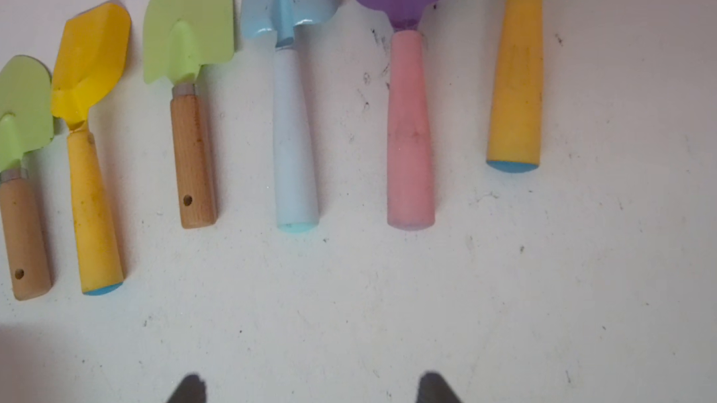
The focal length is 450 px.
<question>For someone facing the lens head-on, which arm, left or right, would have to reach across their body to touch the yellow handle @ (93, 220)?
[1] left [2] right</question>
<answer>1</answer>
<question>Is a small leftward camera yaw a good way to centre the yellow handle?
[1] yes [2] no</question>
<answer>1</answer>
